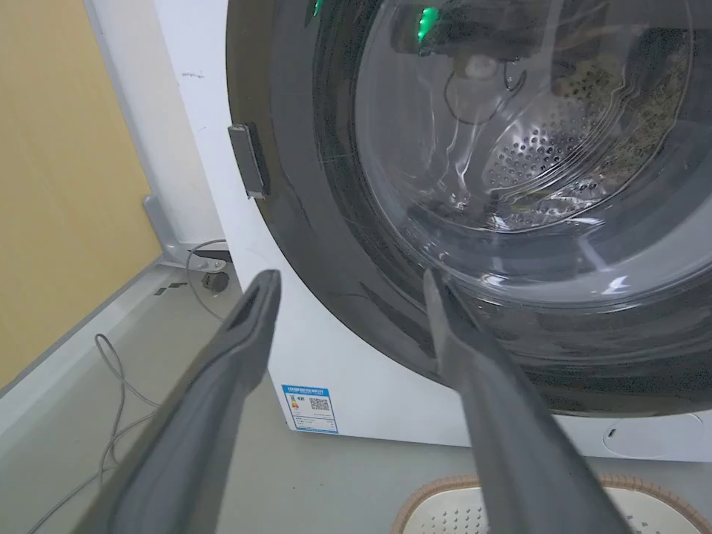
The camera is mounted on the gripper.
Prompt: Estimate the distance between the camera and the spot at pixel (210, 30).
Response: 28 centimetres

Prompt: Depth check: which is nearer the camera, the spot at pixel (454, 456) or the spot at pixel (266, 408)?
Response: the spot at pixel (454, 456)

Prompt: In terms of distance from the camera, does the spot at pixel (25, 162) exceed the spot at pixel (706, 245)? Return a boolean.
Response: true

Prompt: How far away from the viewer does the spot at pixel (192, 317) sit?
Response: 90 centimetres

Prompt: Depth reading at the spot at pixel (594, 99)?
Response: 30 centimetres

